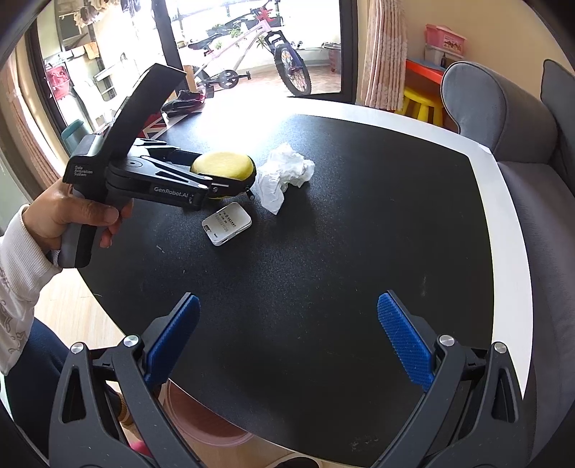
1. Which one's further back, point (309, 324) or point (456, 122)?
A) point (309, 324) B) point (456, 122)
B
2. Which one's further back, point (391, 307) or point (248, 373)?
A) point (391, 307) B) point (248, 373)
B
3. Which one's further back, point (175, 372) or point (414, 255)?
A) point (414, 255) B) point (175, 372)
A
4. In this picture, how far from the camera is point (229, 351)?
A) 153 millimeters B) 71 millimeters C) 332 millimeters D) 718 millimeters
A
5. Not the pixel distance, the real one: how far is point (175, 372) from point (414, 255)?
A) 415 millimeters B) 240 millimeters C) 719 millimeters
B
